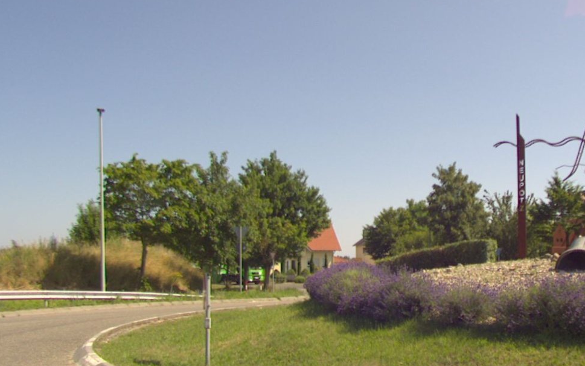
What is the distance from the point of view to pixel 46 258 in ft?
113

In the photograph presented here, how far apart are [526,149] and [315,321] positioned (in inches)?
288

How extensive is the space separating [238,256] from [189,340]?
60.4 feet

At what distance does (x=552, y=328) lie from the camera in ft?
23.0

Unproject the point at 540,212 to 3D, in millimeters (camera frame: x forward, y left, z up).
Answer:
(39454, -16870, -1870)

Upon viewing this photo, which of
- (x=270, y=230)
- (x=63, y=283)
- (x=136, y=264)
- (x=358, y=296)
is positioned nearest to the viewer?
(x=358, y=296)

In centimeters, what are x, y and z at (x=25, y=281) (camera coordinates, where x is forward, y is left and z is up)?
(3218, 1343, -496)

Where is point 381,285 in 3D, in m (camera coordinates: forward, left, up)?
(8.89, -1.35, -1.50)

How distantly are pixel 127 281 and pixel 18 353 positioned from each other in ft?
89.6

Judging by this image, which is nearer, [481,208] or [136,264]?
[136,264]

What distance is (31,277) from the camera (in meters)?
32.7

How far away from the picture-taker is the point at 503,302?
747 centimetres

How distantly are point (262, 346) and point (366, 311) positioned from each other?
1.72m

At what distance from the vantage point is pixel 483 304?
7.74 metres

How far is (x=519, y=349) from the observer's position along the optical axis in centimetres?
681

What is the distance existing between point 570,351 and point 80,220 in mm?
50390

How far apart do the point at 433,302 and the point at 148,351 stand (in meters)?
4.89

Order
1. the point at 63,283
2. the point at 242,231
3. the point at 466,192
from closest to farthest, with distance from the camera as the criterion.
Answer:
1. the point at 63,283
2. the point at 242,231
3. the point at 466,192

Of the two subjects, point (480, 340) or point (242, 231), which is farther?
point (242, 231)

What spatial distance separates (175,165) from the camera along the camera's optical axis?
3516 cm

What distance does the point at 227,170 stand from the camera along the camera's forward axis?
123 ft

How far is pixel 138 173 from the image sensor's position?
32.7 m

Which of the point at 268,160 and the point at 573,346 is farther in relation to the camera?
the point at 268,160
